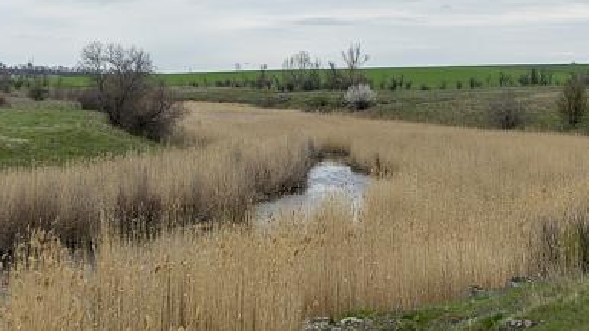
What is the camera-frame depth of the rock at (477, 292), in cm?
1040.6
